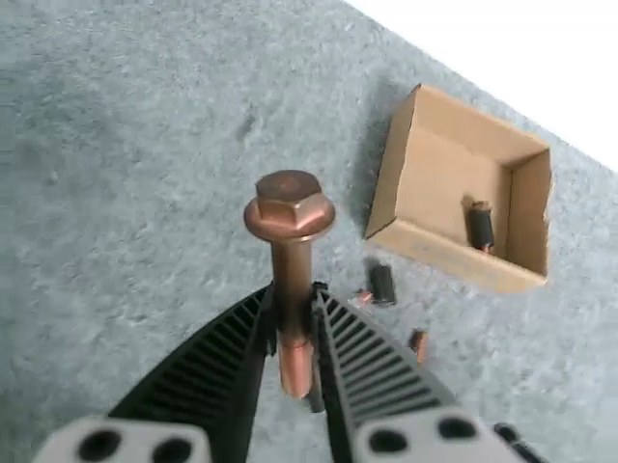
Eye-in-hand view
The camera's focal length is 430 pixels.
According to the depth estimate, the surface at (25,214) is 30.7 centimetres from the camera.
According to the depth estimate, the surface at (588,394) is 39.3 centimetres from the camera.
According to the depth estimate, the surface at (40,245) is 30.4 centimetres from the camera.
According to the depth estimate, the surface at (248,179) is 36.7 centimetres from the camera.
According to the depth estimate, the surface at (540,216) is 41.8 centimetres from the camera.
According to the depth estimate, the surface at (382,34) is 47.1 centimetres from the camera.
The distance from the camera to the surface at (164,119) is 36.2 centimetres.
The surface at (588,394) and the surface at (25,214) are 48.6 centimetres apart.
